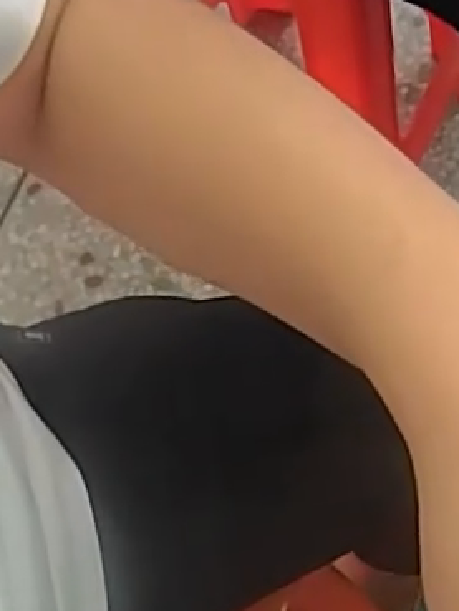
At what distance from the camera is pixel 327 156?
8.85 inches

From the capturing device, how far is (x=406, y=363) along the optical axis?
0.616 ft

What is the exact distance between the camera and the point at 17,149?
13.02 inches

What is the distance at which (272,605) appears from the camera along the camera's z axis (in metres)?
0.56

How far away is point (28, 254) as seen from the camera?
1342mm

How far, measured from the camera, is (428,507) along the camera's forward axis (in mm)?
183
